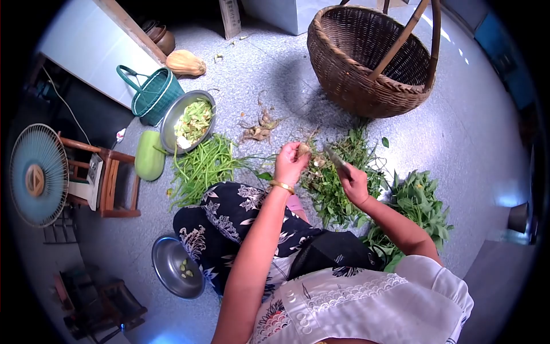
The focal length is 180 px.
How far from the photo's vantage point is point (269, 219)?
33.1 cm

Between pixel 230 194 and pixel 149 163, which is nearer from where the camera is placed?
pixel 230 194

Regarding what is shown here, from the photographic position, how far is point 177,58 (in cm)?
71.7

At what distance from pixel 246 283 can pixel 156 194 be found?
2.655ft

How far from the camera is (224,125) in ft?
2.62

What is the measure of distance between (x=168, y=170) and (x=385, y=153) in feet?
3.52

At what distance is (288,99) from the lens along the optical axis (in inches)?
30.31

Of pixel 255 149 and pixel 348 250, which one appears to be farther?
pixel 255 149

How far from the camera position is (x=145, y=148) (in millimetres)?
661

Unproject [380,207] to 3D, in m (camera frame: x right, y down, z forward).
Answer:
(0.246, 0.078, 0.359)

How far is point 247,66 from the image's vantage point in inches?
32.46

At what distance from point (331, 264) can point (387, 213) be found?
18.4cm

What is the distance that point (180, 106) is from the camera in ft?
2.52

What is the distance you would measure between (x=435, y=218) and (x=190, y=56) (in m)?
1.39

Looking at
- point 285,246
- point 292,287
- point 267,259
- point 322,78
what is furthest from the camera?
point 322,78

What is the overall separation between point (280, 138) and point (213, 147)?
301 mm

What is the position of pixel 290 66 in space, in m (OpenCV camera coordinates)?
(0.070, -0.568, 0.790)

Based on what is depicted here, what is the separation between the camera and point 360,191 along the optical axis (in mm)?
379

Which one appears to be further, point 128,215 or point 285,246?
point 128,215

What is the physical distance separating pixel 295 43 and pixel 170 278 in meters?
1.45

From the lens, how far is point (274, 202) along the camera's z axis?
1.127ft

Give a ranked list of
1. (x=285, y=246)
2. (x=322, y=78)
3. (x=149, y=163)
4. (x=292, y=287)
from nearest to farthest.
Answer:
(x=292, y=287)
(x=285, y=246)
(x=322, y=78)
(x=149, y=163)

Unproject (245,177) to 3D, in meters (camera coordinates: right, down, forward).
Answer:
(-0.136, 0.010, 0.751)
